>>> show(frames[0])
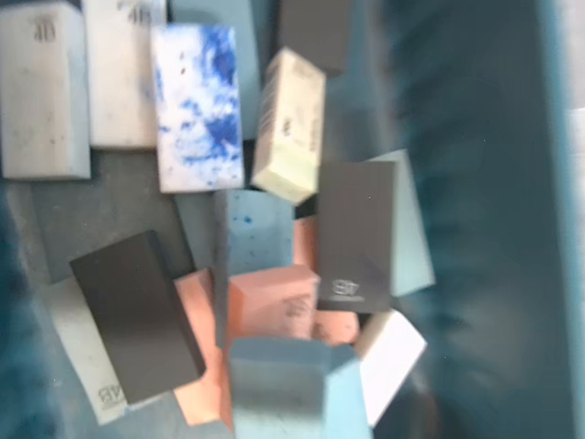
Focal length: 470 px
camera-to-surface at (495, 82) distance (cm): 13.7
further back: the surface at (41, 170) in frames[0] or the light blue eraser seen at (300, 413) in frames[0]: surface at (41, 170) in frames[0]
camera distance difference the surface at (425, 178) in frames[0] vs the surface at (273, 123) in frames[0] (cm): 2.6
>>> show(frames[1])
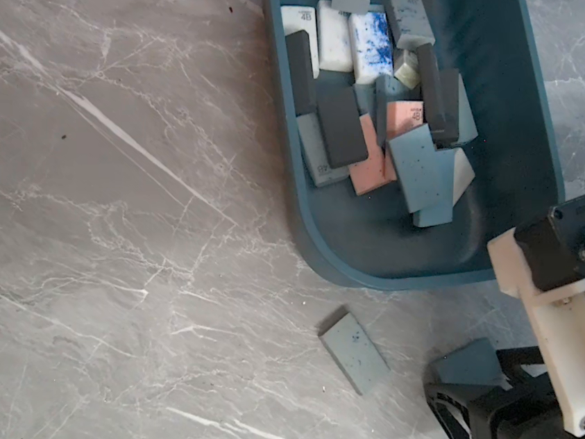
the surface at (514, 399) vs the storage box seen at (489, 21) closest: surface at (514, 399)
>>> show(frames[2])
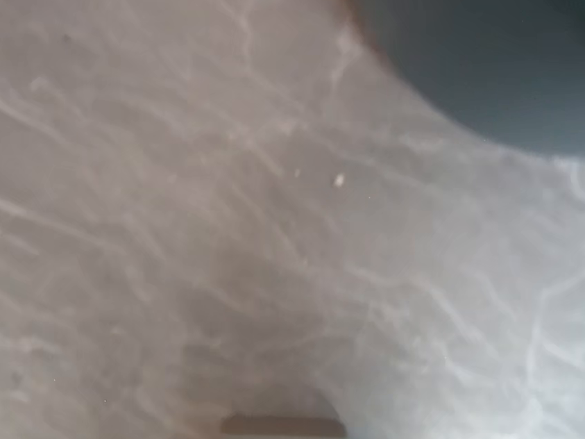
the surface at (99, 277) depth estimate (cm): 9.1
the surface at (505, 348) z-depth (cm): 9.0
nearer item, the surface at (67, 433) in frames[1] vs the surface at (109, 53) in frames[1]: surface at (67, 433) in frames[1]
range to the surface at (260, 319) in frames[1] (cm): 28.9
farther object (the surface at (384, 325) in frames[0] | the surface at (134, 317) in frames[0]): surface at (384, 325) in frames[0]
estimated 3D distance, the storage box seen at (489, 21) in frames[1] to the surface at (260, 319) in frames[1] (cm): 24.2
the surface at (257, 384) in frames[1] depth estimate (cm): 27.8
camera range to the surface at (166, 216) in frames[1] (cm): 29.4
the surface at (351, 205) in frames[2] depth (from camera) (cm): 9.1
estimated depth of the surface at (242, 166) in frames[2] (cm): 9.1
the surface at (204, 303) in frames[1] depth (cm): 28.5
